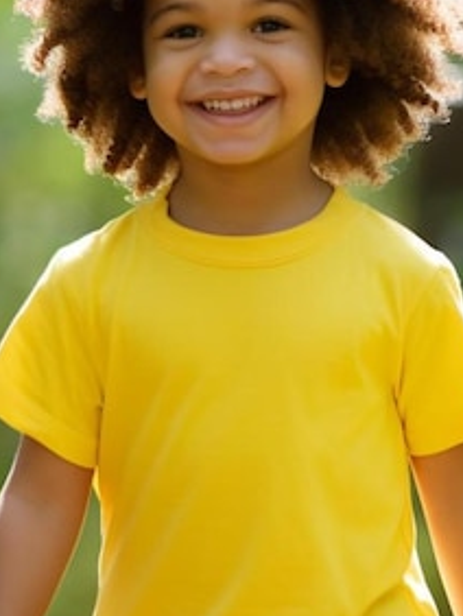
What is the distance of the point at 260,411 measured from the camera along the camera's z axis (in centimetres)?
505

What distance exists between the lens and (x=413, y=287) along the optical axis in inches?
204

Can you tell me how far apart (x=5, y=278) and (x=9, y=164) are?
3547 millimetres

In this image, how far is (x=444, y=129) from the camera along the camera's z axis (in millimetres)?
15096

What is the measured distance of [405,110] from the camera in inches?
223

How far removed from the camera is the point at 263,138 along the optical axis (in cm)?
518

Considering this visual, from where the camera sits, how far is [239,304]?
5.10 m

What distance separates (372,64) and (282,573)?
2.89 ft

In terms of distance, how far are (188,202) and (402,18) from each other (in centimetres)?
44

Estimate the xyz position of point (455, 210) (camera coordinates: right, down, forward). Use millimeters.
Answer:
(930, -404, 14854)

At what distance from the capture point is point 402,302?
5.16 m

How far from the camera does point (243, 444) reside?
16.6ft

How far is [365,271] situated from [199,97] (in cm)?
35

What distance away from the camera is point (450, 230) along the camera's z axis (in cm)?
1476

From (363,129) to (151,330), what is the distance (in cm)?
69

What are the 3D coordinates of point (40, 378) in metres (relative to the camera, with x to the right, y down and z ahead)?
(-0.28, 0.10, 5.25)

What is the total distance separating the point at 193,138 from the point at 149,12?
237 millimetres

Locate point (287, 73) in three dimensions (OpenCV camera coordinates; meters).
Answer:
(0.08, -0.34, 5.19)
